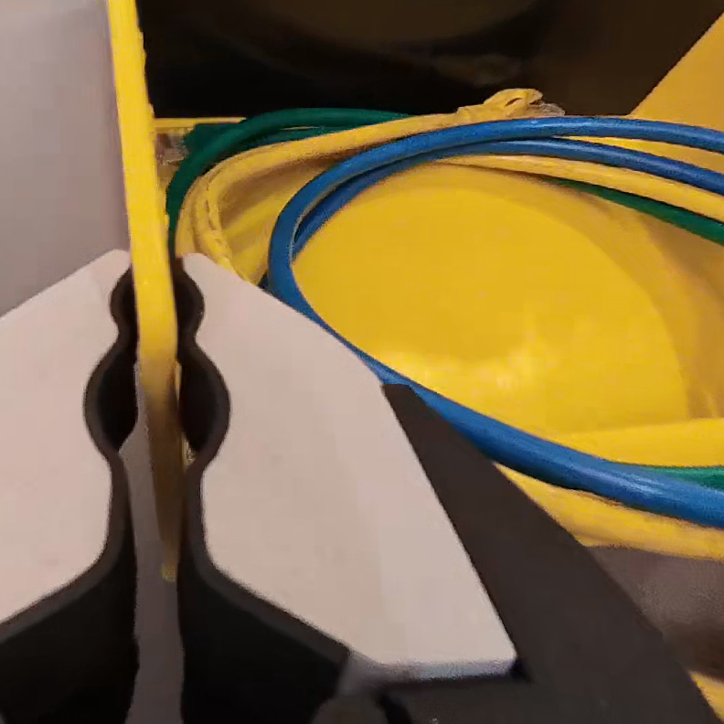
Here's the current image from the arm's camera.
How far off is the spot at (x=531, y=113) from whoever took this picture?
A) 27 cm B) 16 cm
A
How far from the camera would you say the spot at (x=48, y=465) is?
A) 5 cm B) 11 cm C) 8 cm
C
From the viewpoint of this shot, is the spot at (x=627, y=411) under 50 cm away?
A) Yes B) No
A
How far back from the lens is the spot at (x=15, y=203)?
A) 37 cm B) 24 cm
B
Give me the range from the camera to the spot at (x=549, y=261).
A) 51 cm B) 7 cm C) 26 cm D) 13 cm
C
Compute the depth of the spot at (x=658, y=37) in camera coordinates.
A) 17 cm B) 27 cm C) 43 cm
B
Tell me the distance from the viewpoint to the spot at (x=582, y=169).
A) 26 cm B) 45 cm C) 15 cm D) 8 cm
A
